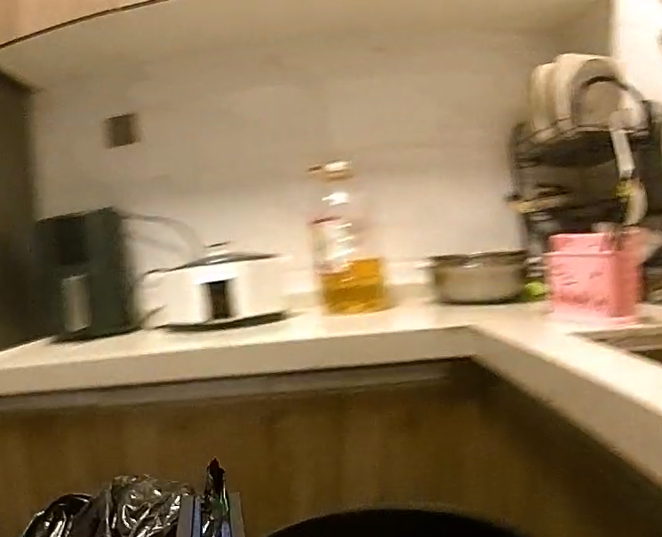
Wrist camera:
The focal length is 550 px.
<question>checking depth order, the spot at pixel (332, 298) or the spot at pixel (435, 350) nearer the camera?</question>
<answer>the spot at pixel (435, 350)</answer>
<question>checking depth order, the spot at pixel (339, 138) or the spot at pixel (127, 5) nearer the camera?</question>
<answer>the spot at pixel (127, 5)</answer>
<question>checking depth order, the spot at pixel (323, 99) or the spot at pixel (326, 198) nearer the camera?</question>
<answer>the spot at pixel (326, 198)</answer>
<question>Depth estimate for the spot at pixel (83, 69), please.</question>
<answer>about 1.309 m</answer>
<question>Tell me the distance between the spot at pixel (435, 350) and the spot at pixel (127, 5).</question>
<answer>about 0.935 m</answer>
